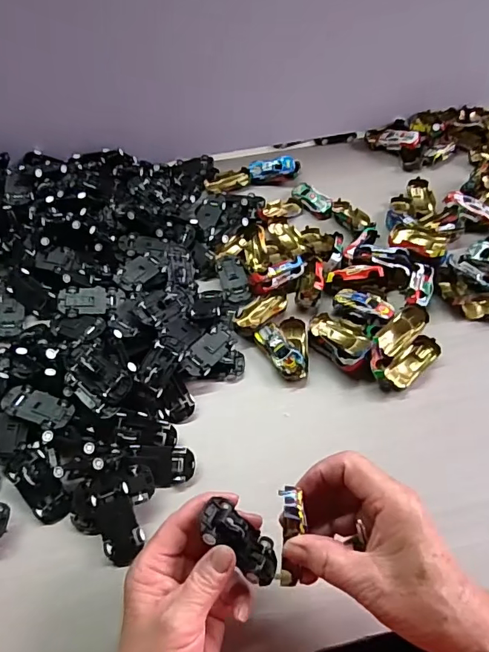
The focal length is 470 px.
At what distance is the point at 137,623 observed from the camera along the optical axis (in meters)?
0.287

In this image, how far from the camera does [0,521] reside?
377 mm

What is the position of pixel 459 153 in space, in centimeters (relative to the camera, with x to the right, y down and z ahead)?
(30.2, -24.2, 66.3)

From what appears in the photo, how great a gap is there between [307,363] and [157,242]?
22.5cm

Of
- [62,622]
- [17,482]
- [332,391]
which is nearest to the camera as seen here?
[62,622]

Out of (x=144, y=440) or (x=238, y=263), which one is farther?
(x=238, y=263)

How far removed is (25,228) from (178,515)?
392 millimetres

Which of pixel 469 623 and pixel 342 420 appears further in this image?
pixel 342 420

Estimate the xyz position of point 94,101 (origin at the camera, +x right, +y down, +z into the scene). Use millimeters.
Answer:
(-347, -519, 1092)

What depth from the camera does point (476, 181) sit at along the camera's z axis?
59.7cm

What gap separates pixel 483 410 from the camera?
1.467 feet

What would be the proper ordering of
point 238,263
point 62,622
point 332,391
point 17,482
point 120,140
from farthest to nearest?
point 120,140, point 238,263, point 332,391, point 17,482, point 62,622

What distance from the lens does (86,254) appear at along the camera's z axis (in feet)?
1.848

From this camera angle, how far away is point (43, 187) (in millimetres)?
562

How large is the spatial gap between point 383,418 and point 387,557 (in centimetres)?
19.0

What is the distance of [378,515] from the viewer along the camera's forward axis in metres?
0.272

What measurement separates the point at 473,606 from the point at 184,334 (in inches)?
12.50

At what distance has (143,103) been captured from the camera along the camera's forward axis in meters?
1.106

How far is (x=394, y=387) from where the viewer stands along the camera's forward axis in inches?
17.86

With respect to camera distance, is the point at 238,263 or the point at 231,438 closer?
the point at 231,438

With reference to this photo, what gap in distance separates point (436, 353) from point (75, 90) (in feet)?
3.302

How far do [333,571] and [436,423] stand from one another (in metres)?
0.220

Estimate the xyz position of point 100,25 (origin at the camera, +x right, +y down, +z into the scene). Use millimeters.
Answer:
(-329, -685, 1078)
